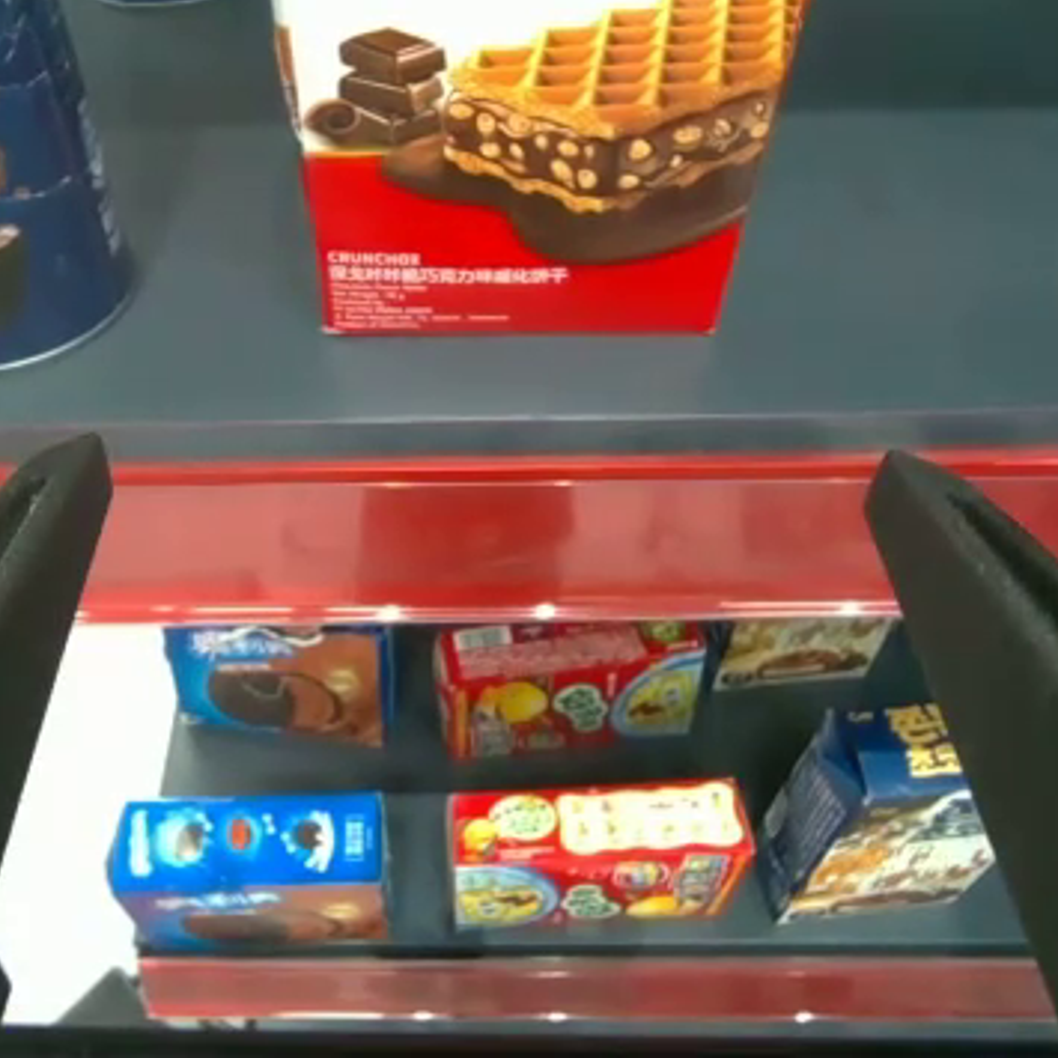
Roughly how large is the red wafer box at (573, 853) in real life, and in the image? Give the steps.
Real size: about 15.1 cm
Endpoints: (454, 860), (752, 845)
Size in pixels = sqrt((752 - 454)^2 + (860 - 845)^2) = 298 px
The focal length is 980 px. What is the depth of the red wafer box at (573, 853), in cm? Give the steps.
Distance from the camera = focal length * real size / size in pixels = 980 * 15.1 / 298 = 49.7 cm
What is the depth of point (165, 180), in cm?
27.6
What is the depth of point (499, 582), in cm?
21.9
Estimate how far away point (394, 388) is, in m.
0.221
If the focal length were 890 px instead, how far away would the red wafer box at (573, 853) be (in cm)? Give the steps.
Distance from the camera = focal length * real size / size in pixels = 890 * 15.1 / 298 = 45.1 cm
